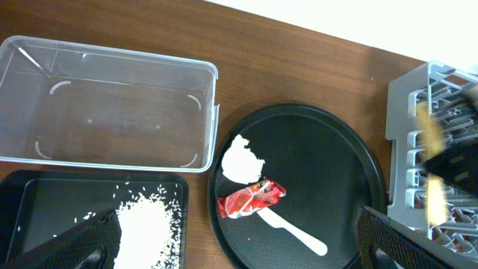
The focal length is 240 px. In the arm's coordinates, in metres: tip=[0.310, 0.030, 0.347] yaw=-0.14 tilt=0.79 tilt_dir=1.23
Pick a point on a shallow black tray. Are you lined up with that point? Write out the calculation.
Shallow black tray: at (45, 197)
Spot straight below the gripper: (200, 214)
Offset right in the picture ≈ -0.249 m
Offset up in the picture ≈ 0.021 m
Picture right, in the arm's axes = (cos(yaw), sin(yaw)) = (cos(-0.14), sin(-0.14)) = (0.990, -0.140)
Picture up, in the arm's axes = (-sin(yaw), cos(yaw)) = (0.140, 0.990)
Move = offset right × picture right + offset up × picture up = -0.249 × (0.990, -0.140) + 0.021 × (0.140, 0.990) = (-0.244, 0.056) m
Goal = tip + move = (0.310, 0.030) + (-0.244, 0.056) = (0.066, 0.086) m
Length of the move = √((-0.244)² + 0.056²) = 0.250 m
Lined up (within 0.02 m)? 0.250 ≥ 0.02, so no
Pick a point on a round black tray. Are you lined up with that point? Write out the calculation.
Round black tray: at (321, 163)
Spot straight below the gripper: (200, 214)
Offset right in the picture ≈ 0.245 m
Offset up in the picture ≈ 0.104 m
Picture right, in the arm's axes = (cos(yaw), sin(yaw)) = (cos(-0.14), sin(-0.14)) = (0.990, -0.140)
Picture up, in the arm's axes = (-sin(yaw), cos(yaw)) = (0.140, 0.990)
Move = offset right × picture right + offset up × picture up = 0.245 × (0.990, -0.140) + 0.104 × (0.140, 0.990) = (0.257, 0.069) m
Goal = tip + move = (0.310, 0.030) + (0.257, 0.069) = (0.567, 0.099) m
Length of the move = √(0.257² + 0.069²) = 0.266 m
Lined up (within 0.02 m)? 0.266 ≥ 0.02, so no
